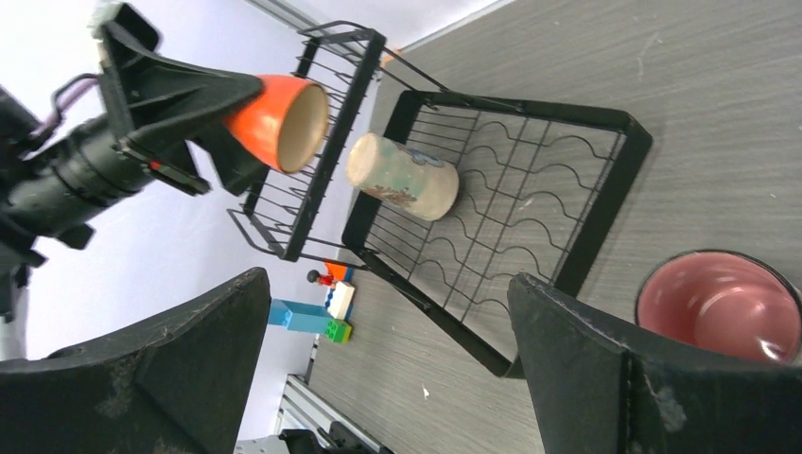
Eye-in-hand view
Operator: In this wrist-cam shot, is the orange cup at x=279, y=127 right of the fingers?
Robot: No
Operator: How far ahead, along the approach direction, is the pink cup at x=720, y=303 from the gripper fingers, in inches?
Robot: Around 3.3 in
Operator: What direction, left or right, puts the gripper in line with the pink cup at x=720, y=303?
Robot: Right
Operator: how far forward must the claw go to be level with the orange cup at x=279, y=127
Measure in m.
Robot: Around 0.128 m
